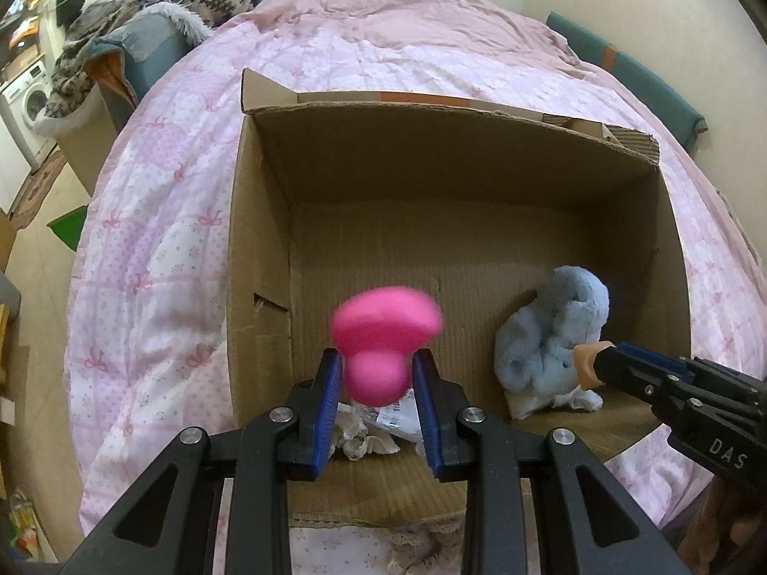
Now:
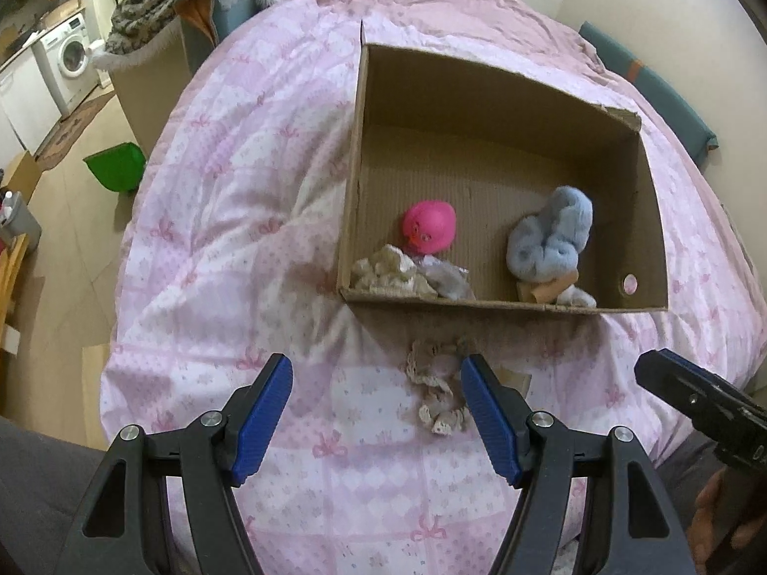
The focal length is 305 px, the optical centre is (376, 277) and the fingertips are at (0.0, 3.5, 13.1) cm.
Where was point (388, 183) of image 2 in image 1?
[328, 291]
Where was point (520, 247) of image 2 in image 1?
[511, 355]
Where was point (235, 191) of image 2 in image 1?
[155, 313]
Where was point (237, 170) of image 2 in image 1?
[154, 282]
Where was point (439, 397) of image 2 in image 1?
[410, 549]
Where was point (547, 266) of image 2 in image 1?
[548, 385]
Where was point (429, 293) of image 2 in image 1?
[388, 454]
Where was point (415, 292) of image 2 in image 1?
[371, 452]
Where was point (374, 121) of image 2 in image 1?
[300, 200]
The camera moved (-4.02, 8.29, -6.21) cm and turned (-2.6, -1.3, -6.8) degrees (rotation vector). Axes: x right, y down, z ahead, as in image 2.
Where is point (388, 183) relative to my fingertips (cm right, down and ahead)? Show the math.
Match in image 1: (328, 291)
Lens distortion: small
Corrected for the turn = (328, 291) rotated by (2.6, 1.3, 6.8) degrees = (335, 272)
Shift in y = 272 - 183 = 89 px
Pixels from centre = 272 - 277 = -5 px
Depth = (focal length × move down - pixels from centre × move ahead) / shift = (305 × 8.29 - (-5) × (-6.21)) / 89 = (2528.45 - 31.05) / 89 = 2497.4 / 89 = 28.1 cm
Right of the camera ≈ 1.1 cm
Down from the camera ≈ -8.9 cm
From the fingertips = (right, down, depth) - fingertips = (1.1, -8.9, 28.1) - (0.0, 3.5, 13.1) = (1.1, -12.4, 15.0) cm
Between the fingers? no
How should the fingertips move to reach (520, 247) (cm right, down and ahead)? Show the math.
Match in image 1: (511, 355)
Lens distortion: too large to triangulate
Estimated depth ≈ 25.1 cm
Right of the camera ≈ 12.9 cm
Down from the camera ≈ -2.7 cm
From the fingertips = (right, down, depth) - fingertips = (12.9, -2.7, 25.1) - (0.0, 3.5, 13.1) = (12.9, -6.2, 12.0) cm
Between the fingers? no
